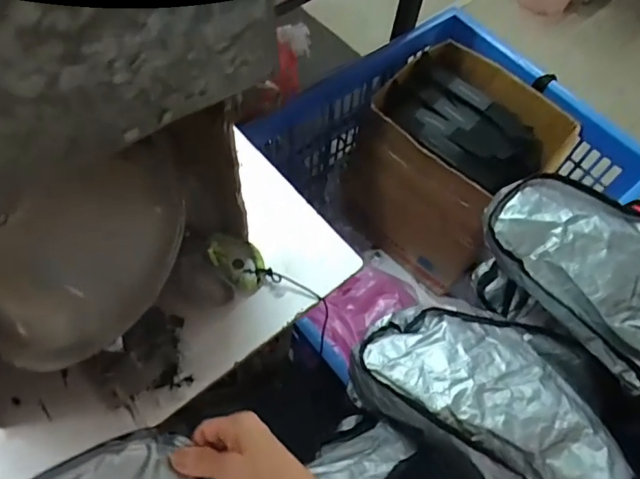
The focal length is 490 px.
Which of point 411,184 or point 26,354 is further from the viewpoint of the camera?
point 411,184

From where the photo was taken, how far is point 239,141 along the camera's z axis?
718 mm

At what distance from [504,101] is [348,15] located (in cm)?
46.2

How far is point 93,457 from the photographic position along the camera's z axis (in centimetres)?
38.2

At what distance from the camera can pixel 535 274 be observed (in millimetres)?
632

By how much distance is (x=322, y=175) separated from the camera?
1.27m

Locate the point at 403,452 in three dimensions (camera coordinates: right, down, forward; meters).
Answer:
(0.095, 0.244, 0.562)

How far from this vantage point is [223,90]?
11.66 inches

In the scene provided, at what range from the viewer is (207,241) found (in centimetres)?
65.0

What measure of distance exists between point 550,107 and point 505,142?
5.16 inches

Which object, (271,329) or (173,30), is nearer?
(173,30)

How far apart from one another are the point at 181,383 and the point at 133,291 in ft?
0.64

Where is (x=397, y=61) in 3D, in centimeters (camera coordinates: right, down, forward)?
(18.6, -42.9, 118.3)

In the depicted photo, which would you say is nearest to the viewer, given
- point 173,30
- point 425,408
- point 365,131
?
point 173,30

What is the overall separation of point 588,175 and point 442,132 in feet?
1.19

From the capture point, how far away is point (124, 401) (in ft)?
1.85

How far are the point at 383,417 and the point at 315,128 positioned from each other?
70.9 cm

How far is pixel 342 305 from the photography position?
40.16 inches

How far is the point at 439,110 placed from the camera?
3.584ft

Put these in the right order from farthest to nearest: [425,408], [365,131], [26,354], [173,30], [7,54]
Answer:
[365,131]
[425,408]
[26,354]
[173,30]
[7,54]

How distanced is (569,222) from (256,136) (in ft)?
2.22

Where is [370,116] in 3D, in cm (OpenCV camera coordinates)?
(11.9, -28.9, 115.2)

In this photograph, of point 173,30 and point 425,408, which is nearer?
point 173,30
